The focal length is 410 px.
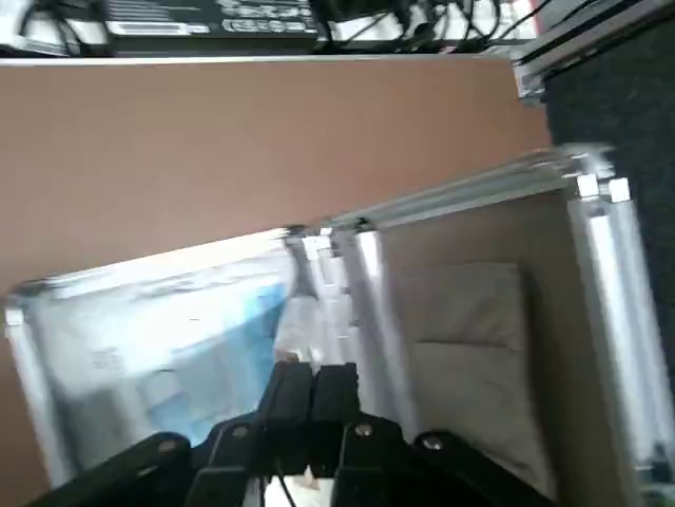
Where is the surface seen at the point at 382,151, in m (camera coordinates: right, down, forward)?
(0.045, -0.114, 0.438)

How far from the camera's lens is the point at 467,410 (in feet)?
0.732

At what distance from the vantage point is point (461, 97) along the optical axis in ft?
1.643

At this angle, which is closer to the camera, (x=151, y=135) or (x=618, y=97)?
(x=151, y=135)

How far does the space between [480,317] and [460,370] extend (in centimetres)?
3.7

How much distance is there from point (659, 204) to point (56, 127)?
2.213 feet

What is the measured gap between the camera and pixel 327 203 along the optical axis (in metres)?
0.403

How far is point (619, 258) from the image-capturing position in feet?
0.439

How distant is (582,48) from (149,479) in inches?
24.01

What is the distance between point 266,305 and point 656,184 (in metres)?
0.553

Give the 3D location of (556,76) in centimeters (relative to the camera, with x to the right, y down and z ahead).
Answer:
(31.5, -26.5, 59.0)

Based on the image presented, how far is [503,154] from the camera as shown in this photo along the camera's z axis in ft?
1.740

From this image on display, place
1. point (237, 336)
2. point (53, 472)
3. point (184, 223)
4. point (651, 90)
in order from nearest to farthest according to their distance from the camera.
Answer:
1. point (53, 472)
2. point (237, 336)
3. point (184, 223)
4. point (651, 90)

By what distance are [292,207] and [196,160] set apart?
0.093 meters

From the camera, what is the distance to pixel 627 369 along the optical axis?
0.132 meters

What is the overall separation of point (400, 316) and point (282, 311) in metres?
0.076

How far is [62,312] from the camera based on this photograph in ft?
0.688

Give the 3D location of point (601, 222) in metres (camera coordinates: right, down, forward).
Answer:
(0.084, -0.011, 0.131)

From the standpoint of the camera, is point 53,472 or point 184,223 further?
point 184,223

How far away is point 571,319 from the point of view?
0.164m

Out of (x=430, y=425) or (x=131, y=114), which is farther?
(x=131, y=114)

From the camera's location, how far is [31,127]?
11.51 inches

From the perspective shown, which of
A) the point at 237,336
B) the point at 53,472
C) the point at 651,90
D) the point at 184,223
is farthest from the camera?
the point at 651,90
